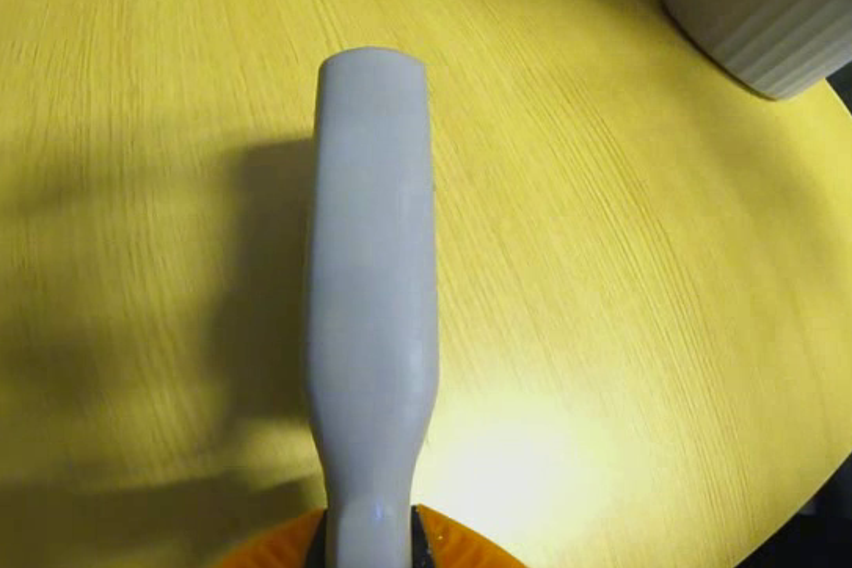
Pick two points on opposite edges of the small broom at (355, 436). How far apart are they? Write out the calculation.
Actual size ≈ 2.3 cm
Opposite edges: (316, 436), (424, 436)
Apparent size = 424 − 316 = 108 px
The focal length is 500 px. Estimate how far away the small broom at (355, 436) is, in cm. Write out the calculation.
Depth = focal length × actual size ÷ apparent size = 500 × 2.3 ÷ 108 = 10.6 cm
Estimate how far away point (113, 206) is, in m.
0.173
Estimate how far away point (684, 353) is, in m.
0.199
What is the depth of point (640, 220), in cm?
21.6
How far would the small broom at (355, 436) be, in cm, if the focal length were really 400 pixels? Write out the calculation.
Depth = focal length × actual size ÷ apparent size = 400 × 2.3 ÷ 108 = 8.5 cm
